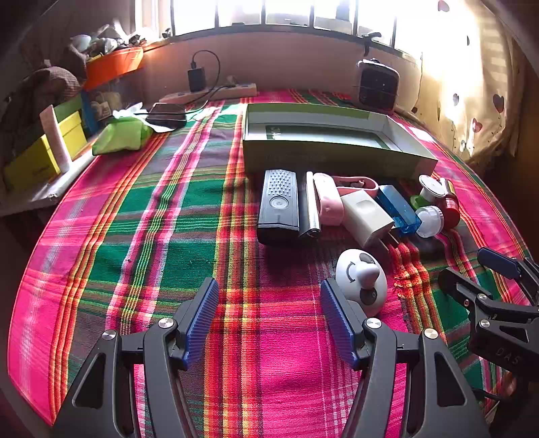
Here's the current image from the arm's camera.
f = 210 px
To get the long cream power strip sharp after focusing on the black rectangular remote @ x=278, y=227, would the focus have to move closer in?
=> no
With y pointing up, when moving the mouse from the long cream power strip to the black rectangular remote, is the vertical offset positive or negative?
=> negative
